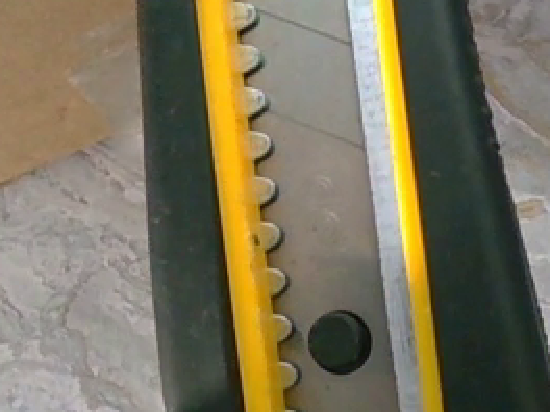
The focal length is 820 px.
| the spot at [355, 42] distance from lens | 0.08 m |
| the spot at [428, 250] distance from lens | 0.07 m |
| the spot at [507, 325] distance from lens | 0.06 m |
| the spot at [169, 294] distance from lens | 0.07 m |
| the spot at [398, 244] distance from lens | 0.07 m |
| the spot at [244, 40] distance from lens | 0.08 m |
